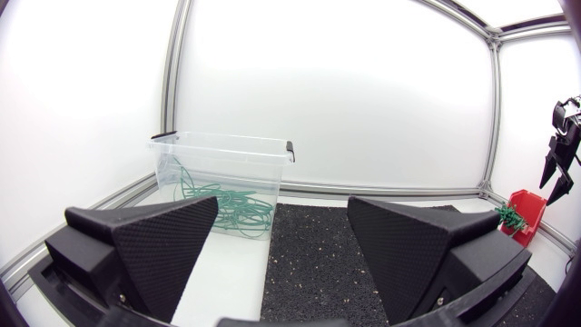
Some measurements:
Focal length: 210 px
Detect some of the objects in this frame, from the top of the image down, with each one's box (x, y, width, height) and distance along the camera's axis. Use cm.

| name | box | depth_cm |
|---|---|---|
| clear plastic box | [149, 132, 145, 108] | 33.7 |
| green cable | [173, 158, 100, 80] | 35.8 |
| black rubber mat | [261, 204, 294, 123] | 28.3 |

